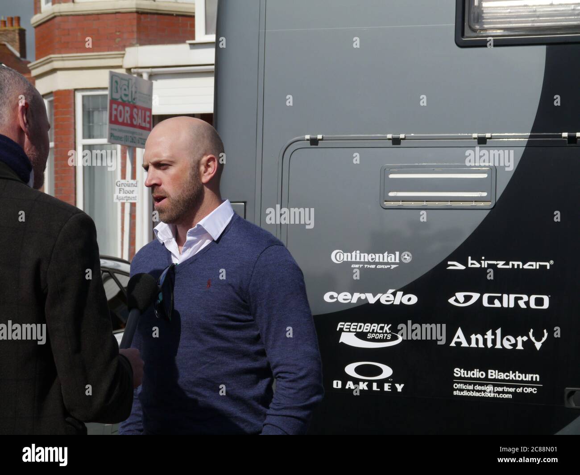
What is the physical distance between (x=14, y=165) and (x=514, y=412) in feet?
7.34

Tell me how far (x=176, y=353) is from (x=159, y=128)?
825 millimetres

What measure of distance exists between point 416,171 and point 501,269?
1.89ft

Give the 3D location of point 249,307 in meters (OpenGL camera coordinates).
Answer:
(-0.14, -0.24, -2.29)

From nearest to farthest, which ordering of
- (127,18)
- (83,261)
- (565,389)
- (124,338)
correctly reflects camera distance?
(83,261) < (124,338) < (565,389) < (127,18)

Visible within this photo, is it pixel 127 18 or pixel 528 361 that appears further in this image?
pixel 127 18

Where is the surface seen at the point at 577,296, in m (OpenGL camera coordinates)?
(1.22, -0.25, -2.85)

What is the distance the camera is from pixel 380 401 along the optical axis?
3.05 meters

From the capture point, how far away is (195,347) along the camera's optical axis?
7.47 feet

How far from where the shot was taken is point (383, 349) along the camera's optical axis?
3045mm

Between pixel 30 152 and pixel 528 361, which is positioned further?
pixel 528 361

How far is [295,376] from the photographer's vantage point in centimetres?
220

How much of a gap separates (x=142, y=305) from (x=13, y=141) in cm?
66

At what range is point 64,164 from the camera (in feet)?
44.3

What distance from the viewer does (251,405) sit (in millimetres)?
2275

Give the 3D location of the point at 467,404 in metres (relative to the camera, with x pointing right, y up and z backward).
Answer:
(0.78, -0.73, -2.94)

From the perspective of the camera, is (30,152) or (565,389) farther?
(565,389)

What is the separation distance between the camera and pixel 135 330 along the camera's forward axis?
93.3 inches

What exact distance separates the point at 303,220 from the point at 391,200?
429 millimetres

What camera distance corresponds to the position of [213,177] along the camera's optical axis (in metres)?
2.47

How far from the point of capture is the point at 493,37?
3.08 metres

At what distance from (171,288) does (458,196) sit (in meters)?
1.41

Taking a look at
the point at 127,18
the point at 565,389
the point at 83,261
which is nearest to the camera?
the point at 83,261
